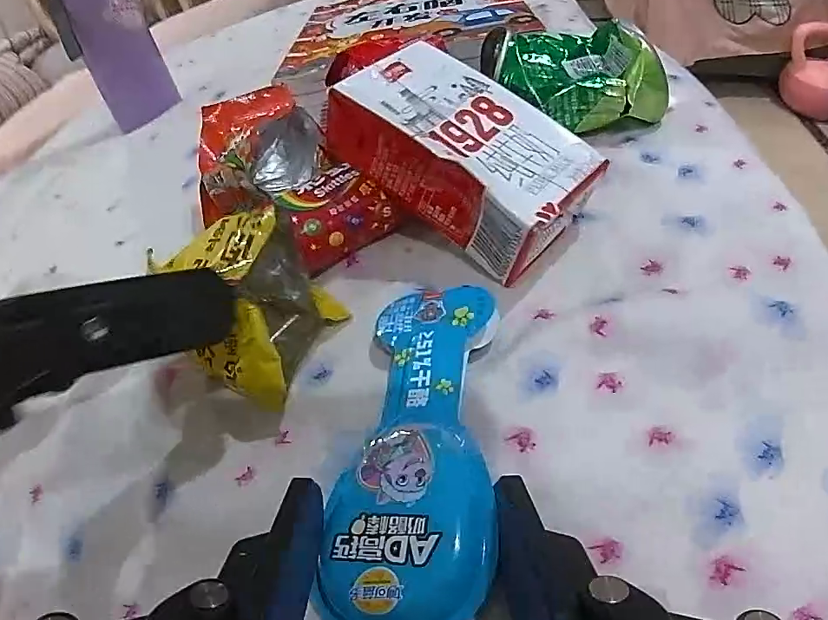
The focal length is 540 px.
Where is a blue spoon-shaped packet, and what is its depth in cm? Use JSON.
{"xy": [407, 560], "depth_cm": 10.4}
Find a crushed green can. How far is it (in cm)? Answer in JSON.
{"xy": [600, 78], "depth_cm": 19.5}
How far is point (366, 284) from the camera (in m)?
0.183
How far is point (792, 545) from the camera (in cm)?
9.2
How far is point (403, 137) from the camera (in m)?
0.156
